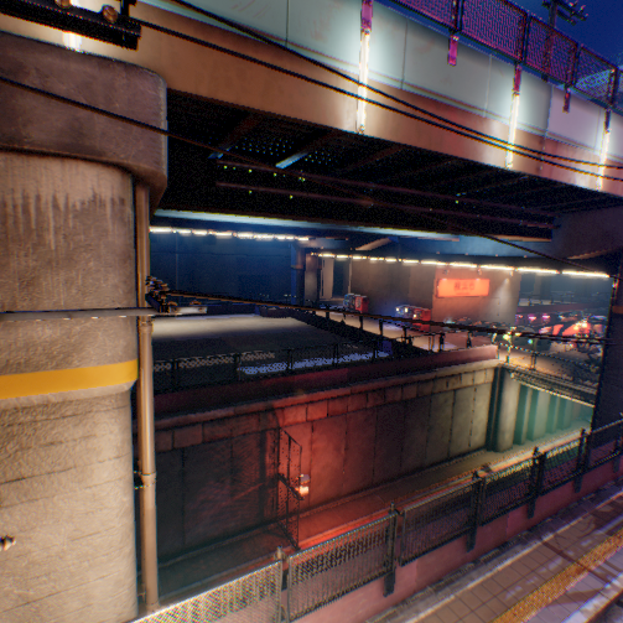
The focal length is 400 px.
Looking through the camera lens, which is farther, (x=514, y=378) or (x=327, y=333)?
(x=327, y=333)

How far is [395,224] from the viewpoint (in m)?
13.5

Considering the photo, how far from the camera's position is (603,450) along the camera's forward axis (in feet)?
40.0

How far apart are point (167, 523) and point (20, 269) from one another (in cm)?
1454

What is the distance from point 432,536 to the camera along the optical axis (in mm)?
8267

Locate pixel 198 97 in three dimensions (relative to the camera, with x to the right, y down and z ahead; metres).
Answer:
(-1.87, -3.57, 6.71)

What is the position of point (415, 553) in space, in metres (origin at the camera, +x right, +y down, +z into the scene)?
(2.03, 4.69, 7.59)

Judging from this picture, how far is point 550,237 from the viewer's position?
59.7 feet

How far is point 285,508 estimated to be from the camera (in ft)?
62.8

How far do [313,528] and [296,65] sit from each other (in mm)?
18621

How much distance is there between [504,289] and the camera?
3811 cm

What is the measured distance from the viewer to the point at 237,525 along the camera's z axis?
18.0m

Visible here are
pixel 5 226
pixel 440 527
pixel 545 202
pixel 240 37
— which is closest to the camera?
pixel 5 226

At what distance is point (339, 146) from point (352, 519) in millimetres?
17186

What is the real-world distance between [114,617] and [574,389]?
2359 centimetres

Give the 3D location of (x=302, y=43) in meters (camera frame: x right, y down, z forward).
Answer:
(-0.14, -4.94, 7.35)

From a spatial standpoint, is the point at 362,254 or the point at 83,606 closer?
the point at 83,606

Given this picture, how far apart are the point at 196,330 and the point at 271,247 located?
77.5ft

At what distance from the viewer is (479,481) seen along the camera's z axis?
829 cm

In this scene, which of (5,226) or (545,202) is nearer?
(5,226)

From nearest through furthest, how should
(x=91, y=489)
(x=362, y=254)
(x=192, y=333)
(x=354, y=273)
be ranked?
(x=91, y=489) → (x=192, y=333) → (x=362, y=254) → (x=354, y=273)

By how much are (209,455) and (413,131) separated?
1438 centimetres

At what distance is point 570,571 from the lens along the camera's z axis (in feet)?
28.4
